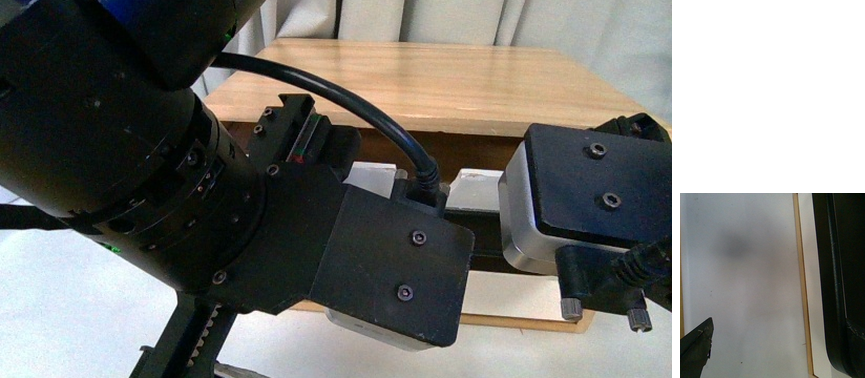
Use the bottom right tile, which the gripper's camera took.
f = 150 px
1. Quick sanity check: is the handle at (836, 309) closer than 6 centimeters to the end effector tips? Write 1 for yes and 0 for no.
1
